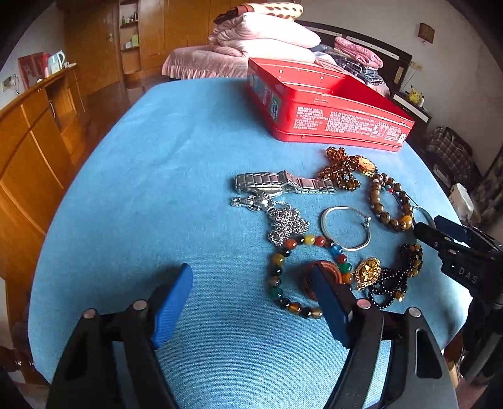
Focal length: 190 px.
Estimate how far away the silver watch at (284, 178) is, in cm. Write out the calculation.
True size ≈ 2.0 cm
Edge pixels: (284, 170), (285, 192)
Size in the image = √((285 - 284)² + (192 - 170)²) = 22 px
Depth = focal length × true size / size in the image = 190 × 2.0 / 22 = 17.3 cm
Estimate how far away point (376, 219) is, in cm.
16.1
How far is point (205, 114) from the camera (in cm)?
24.9
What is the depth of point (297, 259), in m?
0.132
